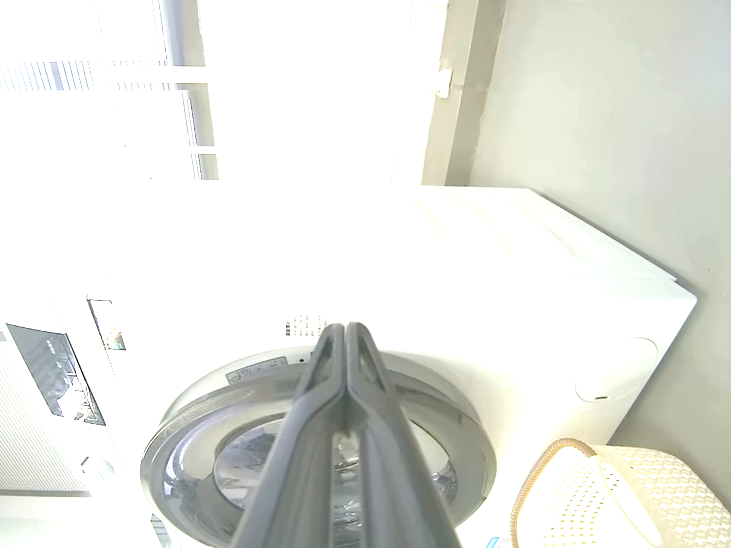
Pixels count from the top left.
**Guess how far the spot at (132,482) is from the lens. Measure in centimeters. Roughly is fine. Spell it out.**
fifty-one centimetres

